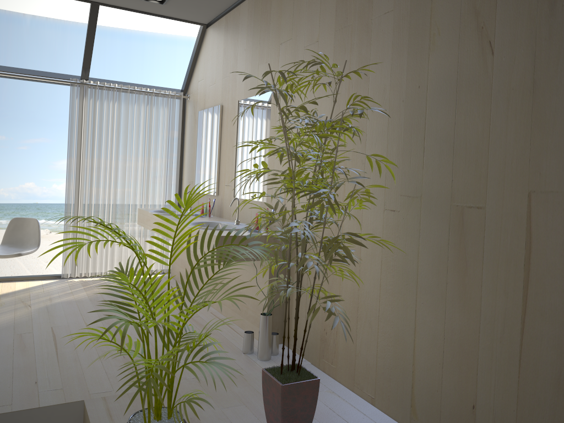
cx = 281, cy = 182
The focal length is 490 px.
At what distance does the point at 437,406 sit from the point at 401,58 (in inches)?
65.5

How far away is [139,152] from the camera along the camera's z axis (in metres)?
5.44

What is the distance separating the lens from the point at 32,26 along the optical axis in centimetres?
1403

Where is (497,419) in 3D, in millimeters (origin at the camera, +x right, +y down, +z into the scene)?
(847, 934, 1915)

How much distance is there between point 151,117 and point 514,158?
430 centimetres

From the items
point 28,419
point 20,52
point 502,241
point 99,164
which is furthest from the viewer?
point 20,52

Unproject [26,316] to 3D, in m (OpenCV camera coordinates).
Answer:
(-1.98, 1.05, 3.79)

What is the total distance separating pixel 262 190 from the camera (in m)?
3.85

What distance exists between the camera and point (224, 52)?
468 cm

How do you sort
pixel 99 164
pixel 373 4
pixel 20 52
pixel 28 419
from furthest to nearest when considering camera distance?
pixel 20 52 → pixel 99 164 → pixel 373 4 → pixel 28 419

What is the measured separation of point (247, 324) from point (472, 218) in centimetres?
213

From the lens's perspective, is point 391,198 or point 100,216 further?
point 100,216

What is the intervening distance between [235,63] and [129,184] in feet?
6.23

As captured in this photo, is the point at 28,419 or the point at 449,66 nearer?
the point at 449,66

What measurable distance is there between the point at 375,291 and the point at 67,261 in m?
3.68

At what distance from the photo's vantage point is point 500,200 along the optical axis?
1941 mm

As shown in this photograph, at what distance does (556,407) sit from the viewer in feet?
5.61

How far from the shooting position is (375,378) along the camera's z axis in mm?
2559

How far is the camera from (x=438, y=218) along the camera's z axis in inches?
87.7

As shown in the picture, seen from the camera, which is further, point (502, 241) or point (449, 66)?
point (449, 66)

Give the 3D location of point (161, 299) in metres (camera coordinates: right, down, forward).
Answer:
(-0.44, 0.43, 1.79)

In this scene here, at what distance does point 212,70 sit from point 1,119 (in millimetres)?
11377

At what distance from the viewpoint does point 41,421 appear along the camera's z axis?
2.37 m
